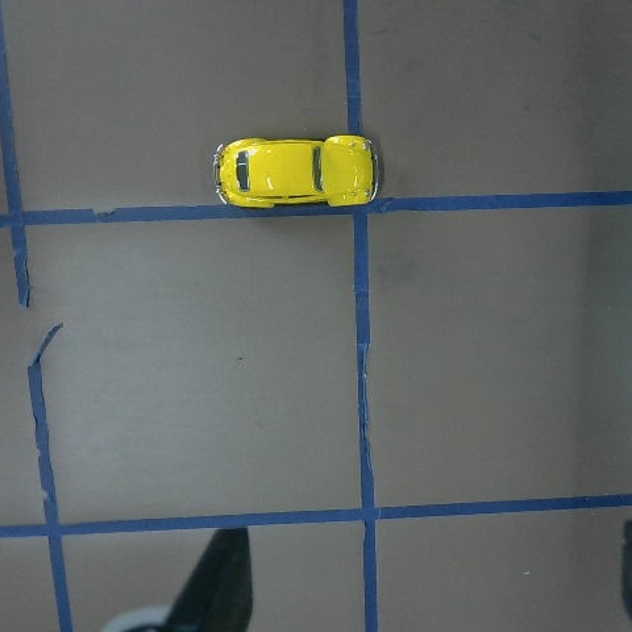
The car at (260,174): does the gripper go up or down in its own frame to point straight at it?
up
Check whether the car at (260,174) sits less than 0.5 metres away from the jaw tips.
yes
